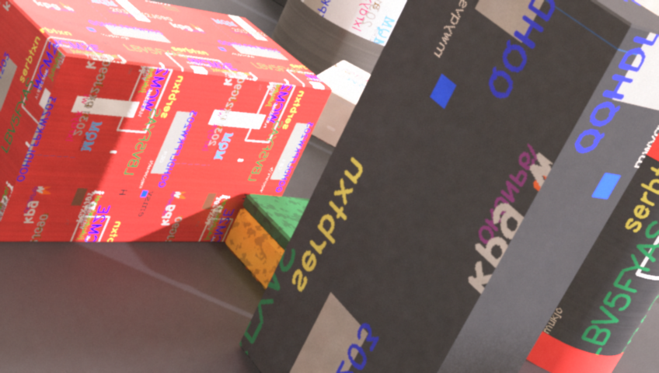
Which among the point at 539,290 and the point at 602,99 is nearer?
the point at 602,99

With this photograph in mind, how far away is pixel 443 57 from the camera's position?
1.318ft

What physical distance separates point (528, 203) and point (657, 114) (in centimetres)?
4.8

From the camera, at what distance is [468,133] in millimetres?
391

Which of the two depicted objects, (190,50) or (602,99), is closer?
(602,99)

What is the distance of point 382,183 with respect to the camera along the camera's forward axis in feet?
1.367

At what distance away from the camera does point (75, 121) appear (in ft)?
1.464

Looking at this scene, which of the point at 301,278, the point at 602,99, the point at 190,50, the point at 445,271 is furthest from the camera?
the point at 190,50

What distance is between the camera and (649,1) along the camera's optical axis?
3.958 m

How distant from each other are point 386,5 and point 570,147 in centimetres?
40.7

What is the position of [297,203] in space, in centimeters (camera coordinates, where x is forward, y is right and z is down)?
(53.7, -1.3, 0.7)

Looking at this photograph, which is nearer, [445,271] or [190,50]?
[445,271]

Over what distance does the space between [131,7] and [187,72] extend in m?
0.052

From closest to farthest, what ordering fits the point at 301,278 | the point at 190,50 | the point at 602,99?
the point at 602,99
the point at 301,278
the point at 190,50

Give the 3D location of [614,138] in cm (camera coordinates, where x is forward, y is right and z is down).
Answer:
(37.5, 8.2, -1.4)

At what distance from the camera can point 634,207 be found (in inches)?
20.99

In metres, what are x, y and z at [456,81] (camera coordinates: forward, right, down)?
(0.397, 0.039, -0.032)

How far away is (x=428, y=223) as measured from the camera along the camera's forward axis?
400mm

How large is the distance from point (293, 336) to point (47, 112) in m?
0.113

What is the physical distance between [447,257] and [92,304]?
130 mm

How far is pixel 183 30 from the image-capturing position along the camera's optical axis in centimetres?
50.5

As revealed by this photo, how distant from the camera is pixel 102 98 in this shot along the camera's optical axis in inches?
17.64

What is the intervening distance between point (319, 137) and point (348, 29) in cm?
9.6
